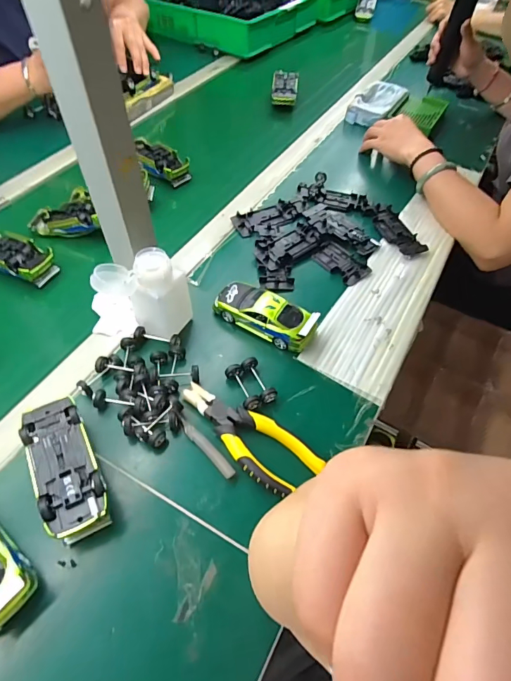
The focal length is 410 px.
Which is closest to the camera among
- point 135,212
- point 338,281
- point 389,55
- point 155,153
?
point 135,212

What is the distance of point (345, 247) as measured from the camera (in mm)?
599

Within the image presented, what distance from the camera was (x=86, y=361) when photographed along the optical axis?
0.481m

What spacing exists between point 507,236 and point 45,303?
0.748 m

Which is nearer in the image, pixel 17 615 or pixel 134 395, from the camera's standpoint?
pixel 17 615

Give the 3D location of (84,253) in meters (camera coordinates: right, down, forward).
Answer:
(-0.266, -0.135, 0.638)

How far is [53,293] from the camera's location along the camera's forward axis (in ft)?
2.440

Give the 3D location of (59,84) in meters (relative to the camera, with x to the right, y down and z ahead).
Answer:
(-0.153, -0.201, 0.322)

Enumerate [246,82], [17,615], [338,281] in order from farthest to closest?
[246,82] → [338,281] → [17,615]

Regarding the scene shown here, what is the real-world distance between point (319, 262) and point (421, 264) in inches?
5.77

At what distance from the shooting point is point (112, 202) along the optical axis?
40.1 centimetres

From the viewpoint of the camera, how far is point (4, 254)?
21.45 inches

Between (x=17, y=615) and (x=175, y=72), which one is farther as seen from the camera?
(x=175, y=72)

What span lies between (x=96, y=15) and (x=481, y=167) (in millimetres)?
700

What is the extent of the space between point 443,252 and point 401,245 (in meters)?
0.064

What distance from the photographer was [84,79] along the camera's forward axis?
0.312m

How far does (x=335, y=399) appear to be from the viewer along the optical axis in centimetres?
46.4

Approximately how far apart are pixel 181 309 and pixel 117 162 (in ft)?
0.562

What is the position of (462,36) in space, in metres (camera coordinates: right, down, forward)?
(0.382, -0.560, 0.758)

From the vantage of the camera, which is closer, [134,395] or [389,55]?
[134,395]

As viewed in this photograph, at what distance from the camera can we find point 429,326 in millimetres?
825

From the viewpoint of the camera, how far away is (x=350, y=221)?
2.082 feet

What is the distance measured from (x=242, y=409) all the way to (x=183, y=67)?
945 mm
